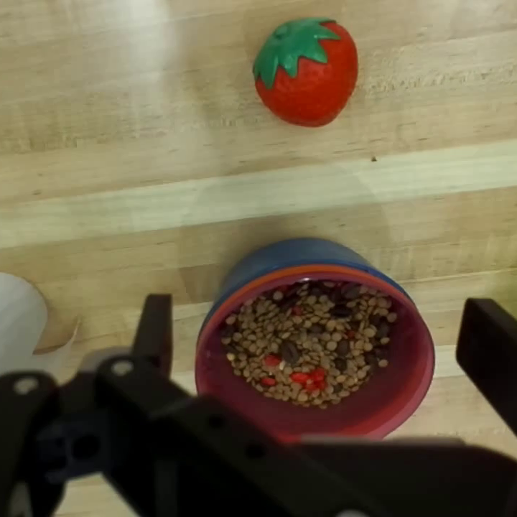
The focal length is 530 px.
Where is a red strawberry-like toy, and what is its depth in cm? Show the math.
Pixel: (310, 75)
Edges: (253, 72), (357, 72)
Size in the image = 357 - 253 = 104 px
True size ~ 4.3 cm
Distance from the camera = focal length * true size / size in the image = 530 * 4.3 / 104 = 21.9 cm
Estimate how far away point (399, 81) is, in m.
0.255
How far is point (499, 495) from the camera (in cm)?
8.2
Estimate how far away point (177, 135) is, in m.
0.269
